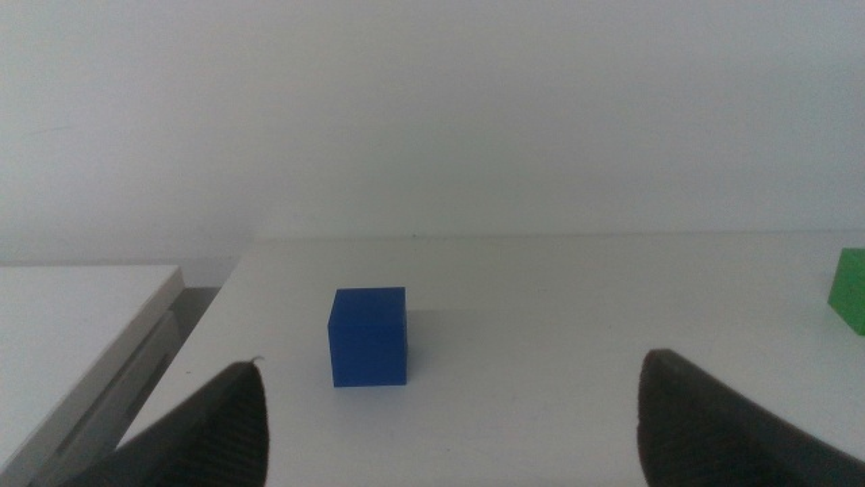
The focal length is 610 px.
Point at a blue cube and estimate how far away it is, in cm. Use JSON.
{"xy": [368, 336], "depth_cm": 40.6}
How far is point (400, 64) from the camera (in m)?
0.573
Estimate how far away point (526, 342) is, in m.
0.470
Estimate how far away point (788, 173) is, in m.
0.614
